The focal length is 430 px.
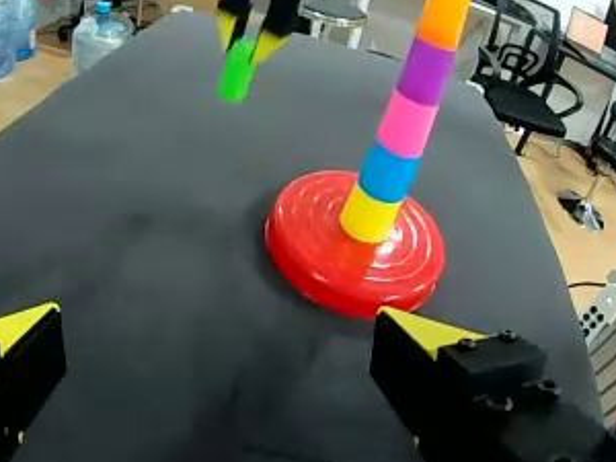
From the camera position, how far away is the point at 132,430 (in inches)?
10.16

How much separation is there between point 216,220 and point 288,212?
7.4 cm

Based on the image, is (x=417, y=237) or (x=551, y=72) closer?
(x=417, y=237)

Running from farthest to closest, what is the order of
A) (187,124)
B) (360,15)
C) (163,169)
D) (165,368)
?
(360,15) → (187,124) → (163,169) → (165,368)

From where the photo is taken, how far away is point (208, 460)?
259 mm

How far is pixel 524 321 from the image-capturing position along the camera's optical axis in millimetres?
417

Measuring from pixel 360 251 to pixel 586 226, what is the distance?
2428 millimetres

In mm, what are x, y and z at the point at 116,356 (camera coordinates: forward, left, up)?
(294, 139, -99)

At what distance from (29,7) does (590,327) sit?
2.90 m

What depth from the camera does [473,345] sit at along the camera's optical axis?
0.285ft

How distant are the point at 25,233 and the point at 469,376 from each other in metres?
0.40

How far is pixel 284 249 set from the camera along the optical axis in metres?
0.40

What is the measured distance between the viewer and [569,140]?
293.5cm

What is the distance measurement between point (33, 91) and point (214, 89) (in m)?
1.85

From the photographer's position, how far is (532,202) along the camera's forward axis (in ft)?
1.95

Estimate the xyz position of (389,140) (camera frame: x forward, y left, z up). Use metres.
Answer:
(0.353, -0.069, 0.073)

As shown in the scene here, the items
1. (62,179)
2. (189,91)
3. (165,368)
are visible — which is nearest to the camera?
(165,368)

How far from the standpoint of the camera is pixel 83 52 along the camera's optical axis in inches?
72.04

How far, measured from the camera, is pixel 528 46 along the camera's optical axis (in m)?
2.21

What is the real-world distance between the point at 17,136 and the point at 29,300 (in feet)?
0.85

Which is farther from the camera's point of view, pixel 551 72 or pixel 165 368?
pixel 551 72

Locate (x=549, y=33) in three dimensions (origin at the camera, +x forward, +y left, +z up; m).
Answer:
(2.093, -1.488, 1.070)

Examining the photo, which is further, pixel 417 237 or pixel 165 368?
pixel 417 237
